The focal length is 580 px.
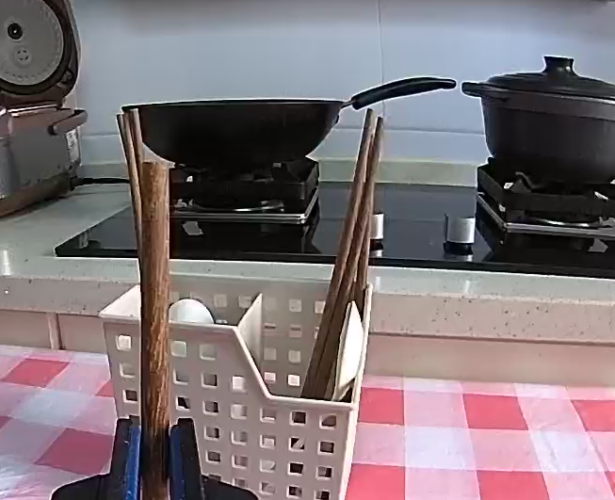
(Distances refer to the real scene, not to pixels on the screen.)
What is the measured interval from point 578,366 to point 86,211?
2.311 feet

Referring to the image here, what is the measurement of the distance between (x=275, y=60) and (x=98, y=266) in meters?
0.615

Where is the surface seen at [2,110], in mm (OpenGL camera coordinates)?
(-445, 220, -769)

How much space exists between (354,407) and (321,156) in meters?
0.827

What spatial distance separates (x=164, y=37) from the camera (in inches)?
41.12

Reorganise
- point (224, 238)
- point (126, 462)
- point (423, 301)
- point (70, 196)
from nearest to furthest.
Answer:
point (126, 462), point (423, 301), point (224, 238), point (70, 196)

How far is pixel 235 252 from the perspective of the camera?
0.605 m

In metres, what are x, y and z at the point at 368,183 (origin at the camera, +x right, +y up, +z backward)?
(0.039, 0.041, -0.359)

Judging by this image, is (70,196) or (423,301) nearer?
(423,301)

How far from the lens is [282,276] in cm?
54.6

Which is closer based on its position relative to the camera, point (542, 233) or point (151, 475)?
point (151, 475)

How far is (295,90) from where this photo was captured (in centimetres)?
105.5

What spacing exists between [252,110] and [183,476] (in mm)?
611

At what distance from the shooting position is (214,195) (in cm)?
74.9

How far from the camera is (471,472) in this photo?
408mm

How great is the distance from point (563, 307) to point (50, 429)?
1.525ft

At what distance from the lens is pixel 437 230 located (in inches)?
27.57

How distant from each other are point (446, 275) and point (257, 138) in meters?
0.295

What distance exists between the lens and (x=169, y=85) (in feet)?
3.516

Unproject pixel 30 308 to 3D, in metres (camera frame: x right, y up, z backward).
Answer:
(-0.285, -0.059, -0.552)

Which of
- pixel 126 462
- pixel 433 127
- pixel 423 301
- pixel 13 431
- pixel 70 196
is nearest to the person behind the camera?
pixel 126 462

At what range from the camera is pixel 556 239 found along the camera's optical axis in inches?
27.01

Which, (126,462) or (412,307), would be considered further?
(412,307)
